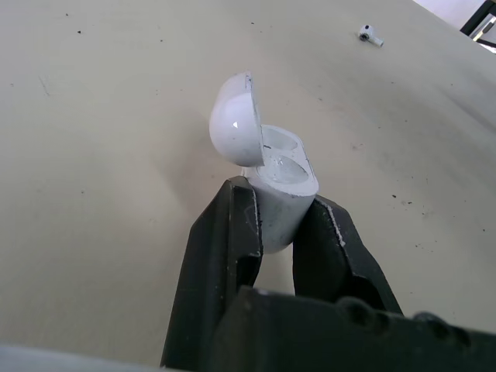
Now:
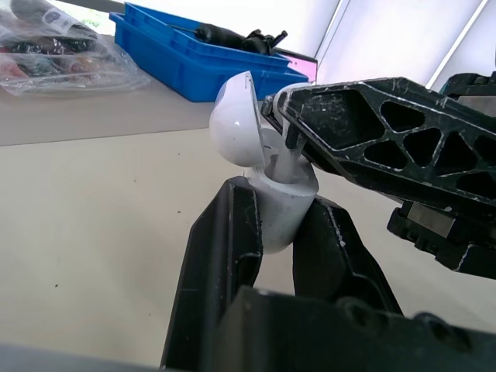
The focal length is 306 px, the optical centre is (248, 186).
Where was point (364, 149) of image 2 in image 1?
moved
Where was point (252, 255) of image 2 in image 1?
on the gripper
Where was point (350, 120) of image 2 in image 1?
moved
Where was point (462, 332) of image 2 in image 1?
on the gripper
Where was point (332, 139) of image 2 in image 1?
moved
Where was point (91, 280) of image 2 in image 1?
[182, 46]
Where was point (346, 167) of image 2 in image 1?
moved
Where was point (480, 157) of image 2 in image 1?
moved
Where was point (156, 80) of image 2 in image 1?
out of view
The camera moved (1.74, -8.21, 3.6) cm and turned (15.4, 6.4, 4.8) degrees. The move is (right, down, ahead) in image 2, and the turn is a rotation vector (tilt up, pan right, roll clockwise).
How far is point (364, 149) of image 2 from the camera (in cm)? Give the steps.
In image 1: it moved, so can't triangulate
Depth by eye ~ 6.5 cm
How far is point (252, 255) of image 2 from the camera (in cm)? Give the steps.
In image 1: it moves with the camera, so can't triangulate
Depth by eye ~ 6.1 cm
